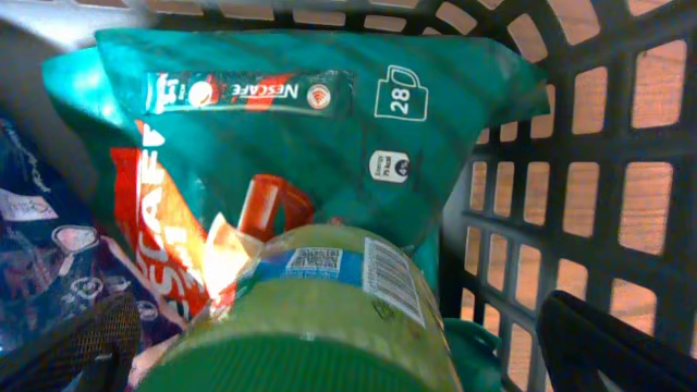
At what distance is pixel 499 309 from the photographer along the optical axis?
0.158 metres

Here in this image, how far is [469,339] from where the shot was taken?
0.502 feet

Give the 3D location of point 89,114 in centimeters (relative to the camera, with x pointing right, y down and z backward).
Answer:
(-12.5, -3.9, -17.1)

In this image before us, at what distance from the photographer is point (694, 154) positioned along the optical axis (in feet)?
0.284

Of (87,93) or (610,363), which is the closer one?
(610,363)

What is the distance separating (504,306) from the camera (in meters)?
0.155

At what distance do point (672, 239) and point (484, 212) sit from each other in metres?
0.085

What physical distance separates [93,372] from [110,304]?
0.015m

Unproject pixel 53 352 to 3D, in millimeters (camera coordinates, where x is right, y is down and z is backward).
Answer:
(-53, 29, -64)

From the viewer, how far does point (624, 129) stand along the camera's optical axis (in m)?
0.104

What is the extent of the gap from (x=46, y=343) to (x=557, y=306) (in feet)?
0.356

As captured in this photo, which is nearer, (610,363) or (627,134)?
(610,363)

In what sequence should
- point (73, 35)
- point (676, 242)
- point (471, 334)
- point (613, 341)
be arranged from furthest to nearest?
point (73, 35) > point (471, 334) > point (676, 242) > point (613, 341)

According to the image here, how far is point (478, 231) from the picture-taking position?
178mm

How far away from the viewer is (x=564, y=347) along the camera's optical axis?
0.083m

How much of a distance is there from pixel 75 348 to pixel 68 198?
5.47 inches

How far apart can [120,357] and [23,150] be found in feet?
0.494

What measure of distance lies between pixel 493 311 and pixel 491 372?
0.027 meters

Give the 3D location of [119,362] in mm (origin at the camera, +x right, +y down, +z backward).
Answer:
(-56, 42, -87)

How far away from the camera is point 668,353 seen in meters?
0.062

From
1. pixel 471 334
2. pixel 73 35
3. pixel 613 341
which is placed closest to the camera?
pixel 613 341

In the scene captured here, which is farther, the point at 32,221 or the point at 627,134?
the point at 32,221

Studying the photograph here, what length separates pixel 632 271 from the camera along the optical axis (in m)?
0.102
